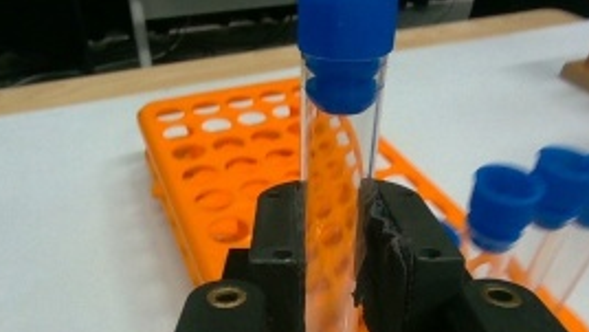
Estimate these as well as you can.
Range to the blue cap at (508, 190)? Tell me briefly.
I'd say 4.8 inches.
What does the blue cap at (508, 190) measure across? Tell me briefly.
Close to 0.6 inches.
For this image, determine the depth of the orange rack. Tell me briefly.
10.8 inches or so.
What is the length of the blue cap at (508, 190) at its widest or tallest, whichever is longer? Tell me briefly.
It's about 0.9 inches long.
